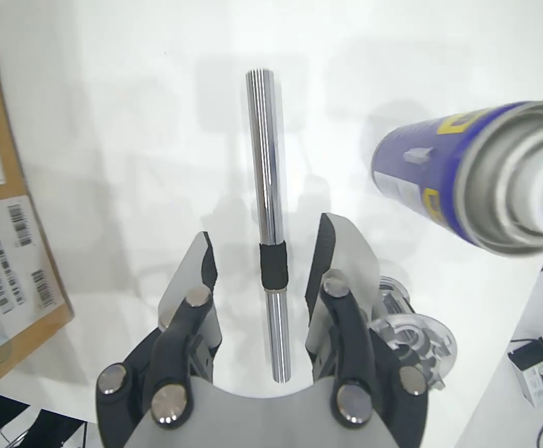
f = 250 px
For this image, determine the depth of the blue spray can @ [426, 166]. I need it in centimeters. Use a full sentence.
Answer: From the lens, the blue spray can @ [426, 166] is about 8.7 centimeters away.
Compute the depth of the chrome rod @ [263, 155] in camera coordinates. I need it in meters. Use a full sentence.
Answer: The distance from the camera to the chrome rod @ [263, 155] is 0.147 meters.
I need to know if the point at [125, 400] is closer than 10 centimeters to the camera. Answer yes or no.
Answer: Yes.
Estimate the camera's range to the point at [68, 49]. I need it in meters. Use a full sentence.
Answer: The distance between the lens and the point at [68, 49] is 0.147 meters.
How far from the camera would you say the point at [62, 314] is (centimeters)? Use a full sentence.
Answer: The distance between the lens and the point at [62, 314] is 21.6 centimeters.
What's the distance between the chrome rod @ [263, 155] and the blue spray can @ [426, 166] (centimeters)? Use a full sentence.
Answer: The distance separating the chrome rod @ [263, 155] and the blue spray can @ [426, 166] is roughly 8.7 centimeters.
